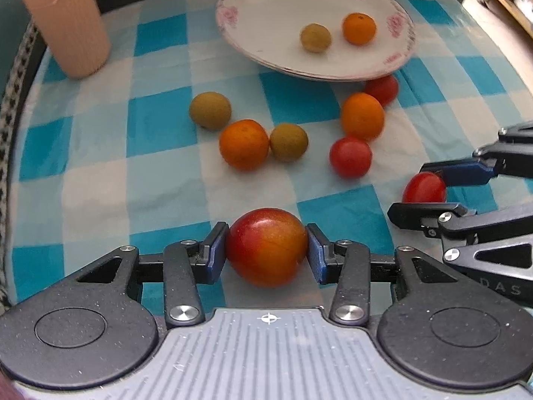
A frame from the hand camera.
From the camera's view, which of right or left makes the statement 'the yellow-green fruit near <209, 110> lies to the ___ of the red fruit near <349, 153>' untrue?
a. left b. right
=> b
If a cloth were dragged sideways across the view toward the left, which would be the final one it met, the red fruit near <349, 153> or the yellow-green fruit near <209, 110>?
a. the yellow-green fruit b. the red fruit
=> a
